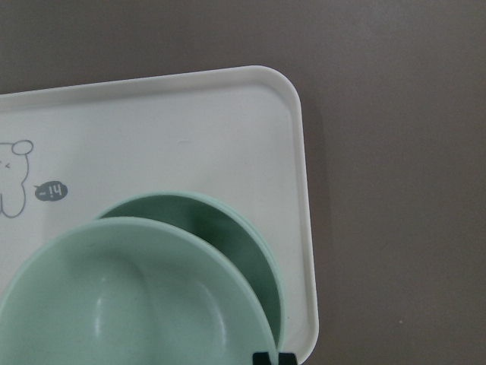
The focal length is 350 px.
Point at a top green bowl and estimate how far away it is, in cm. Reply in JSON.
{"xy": [124, 290], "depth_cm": 19.8}
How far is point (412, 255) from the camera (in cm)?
25.0
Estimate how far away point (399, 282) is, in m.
0.250
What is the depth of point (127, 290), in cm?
19.9
